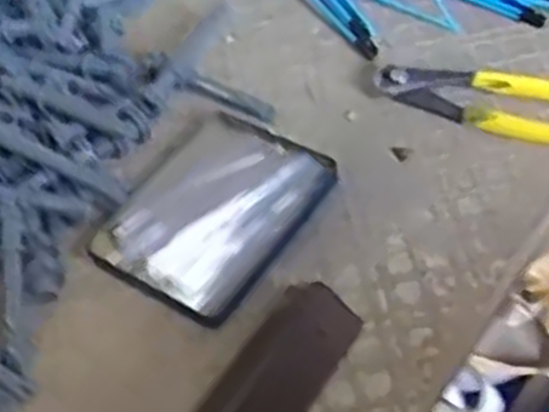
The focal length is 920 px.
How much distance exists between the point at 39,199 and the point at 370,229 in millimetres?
190

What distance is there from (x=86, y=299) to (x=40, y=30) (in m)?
0.198

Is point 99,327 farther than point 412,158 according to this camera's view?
No

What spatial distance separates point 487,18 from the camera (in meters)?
0.615

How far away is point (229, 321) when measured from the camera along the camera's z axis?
492mm

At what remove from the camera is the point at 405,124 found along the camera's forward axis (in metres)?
0.568

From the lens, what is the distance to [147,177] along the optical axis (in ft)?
1.904

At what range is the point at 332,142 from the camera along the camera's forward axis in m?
0.558

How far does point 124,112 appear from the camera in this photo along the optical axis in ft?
1.882

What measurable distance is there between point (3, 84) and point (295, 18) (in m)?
0.200

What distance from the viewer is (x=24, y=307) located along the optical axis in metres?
0.502

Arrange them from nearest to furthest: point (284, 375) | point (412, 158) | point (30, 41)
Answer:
point (284, 375) → point (412, 158) → point (30, 41)

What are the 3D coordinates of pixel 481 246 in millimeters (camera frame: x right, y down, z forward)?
(115, 23, 509)

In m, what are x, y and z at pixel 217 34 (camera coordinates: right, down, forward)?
(-0.038, -0.116, 0.629)

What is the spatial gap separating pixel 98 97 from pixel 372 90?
0.580 feet

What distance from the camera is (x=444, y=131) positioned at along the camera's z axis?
56.2cm

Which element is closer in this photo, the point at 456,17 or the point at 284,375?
the point at 284,375

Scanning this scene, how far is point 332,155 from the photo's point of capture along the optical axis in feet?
1.812

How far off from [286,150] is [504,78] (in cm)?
14.2

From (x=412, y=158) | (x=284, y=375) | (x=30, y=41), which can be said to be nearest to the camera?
(x=284, y=375)

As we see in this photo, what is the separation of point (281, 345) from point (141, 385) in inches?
3.01

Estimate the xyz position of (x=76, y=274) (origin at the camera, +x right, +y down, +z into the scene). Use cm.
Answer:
(-11.1, 3.9, 51.8)
